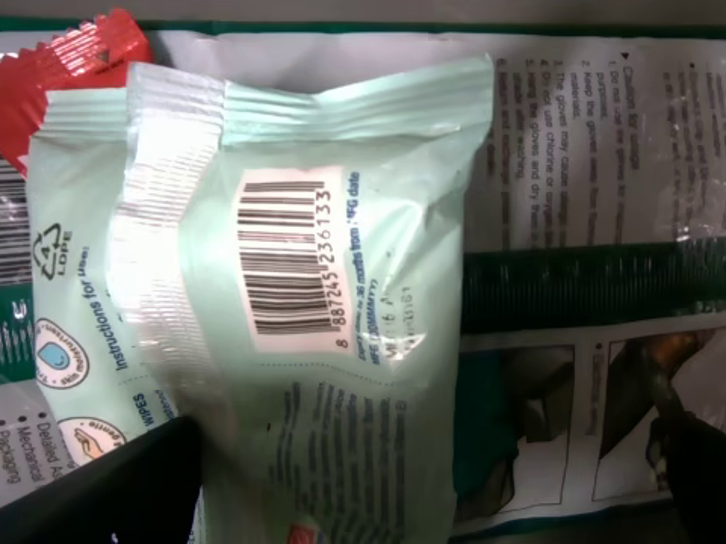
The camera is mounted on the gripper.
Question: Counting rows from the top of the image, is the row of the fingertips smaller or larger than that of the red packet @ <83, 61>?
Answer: larger

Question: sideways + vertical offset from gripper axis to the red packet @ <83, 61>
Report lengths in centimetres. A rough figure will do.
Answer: left 7 / up 7

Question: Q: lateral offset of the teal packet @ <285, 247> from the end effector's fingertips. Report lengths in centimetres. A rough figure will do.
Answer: left 2

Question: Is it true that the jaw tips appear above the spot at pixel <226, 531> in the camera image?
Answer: yes

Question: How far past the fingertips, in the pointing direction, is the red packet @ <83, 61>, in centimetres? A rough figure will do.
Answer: 4

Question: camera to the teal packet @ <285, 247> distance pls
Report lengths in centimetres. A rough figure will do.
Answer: 8

